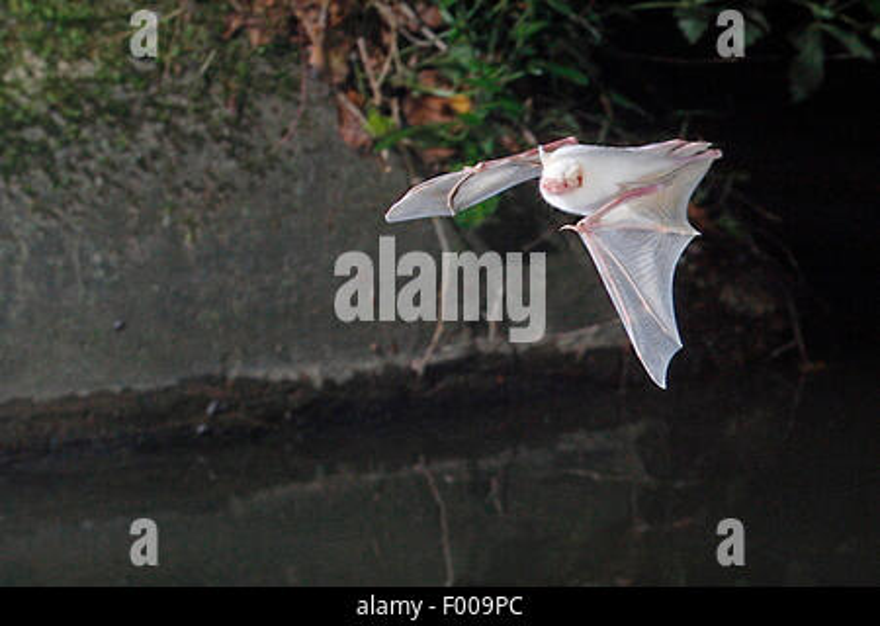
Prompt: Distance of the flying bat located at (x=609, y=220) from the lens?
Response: ~0.932 meters

